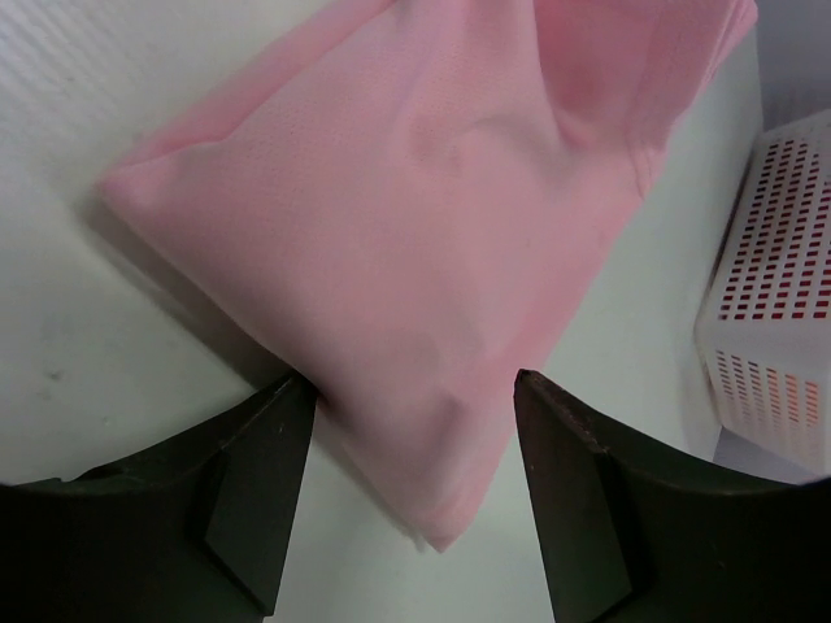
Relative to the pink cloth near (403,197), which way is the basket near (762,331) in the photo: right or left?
right
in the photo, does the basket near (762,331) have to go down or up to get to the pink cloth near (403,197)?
up
